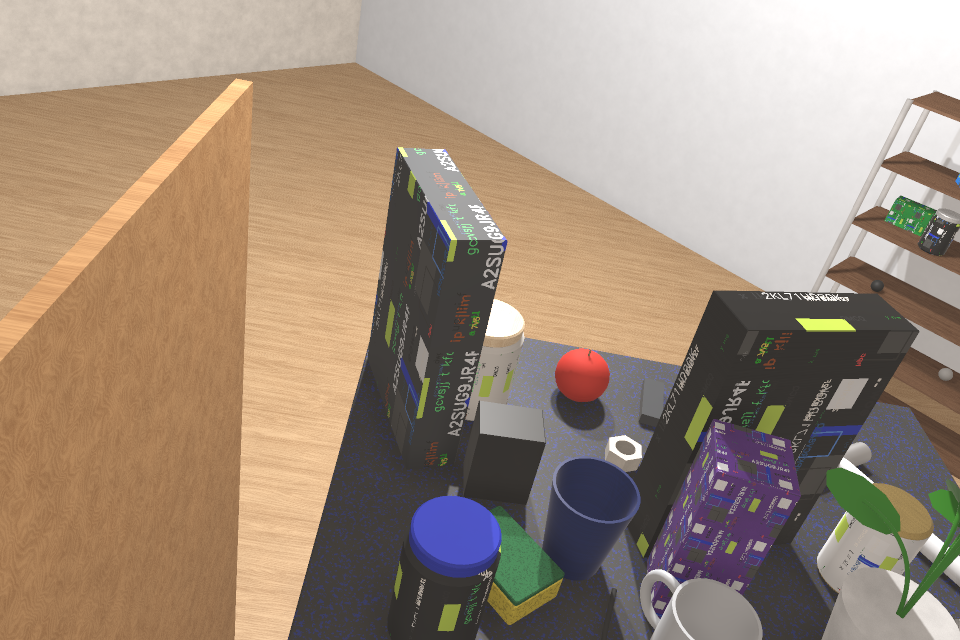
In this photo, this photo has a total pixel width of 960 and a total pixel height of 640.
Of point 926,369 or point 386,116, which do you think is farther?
point 386,116

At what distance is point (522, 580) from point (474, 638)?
0.070 meters

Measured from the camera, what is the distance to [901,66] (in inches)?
110.92

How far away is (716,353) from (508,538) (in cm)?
26.4

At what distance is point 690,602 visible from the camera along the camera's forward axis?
0.722 meters

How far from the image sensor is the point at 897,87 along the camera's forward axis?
284.5 centimetres

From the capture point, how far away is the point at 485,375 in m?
0.914

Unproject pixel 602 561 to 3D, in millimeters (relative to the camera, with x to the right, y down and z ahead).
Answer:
(120, 236, 787)

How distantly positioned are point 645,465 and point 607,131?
3124 mm

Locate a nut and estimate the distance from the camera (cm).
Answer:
(623, 453), 96.2 cm

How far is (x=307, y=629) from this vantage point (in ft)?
2.282

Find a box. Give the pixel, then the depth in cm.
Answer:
[432, 303], 76.9 cm

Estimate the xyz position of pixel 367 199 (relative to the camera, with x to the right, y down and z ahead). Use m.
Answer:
(-0.479, -0.513, 3.423)

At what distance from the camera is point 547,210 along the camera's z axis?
3.673 metres

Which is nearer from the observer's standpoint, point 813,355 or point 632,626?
point 813,355

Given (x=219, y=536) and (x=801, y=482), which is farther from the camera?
(x=219, y=536)

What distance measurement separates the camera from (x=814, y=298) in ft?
2.439

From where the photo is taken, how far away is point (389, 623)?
27.46 inches

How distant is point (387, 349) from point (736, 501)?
0.426 m
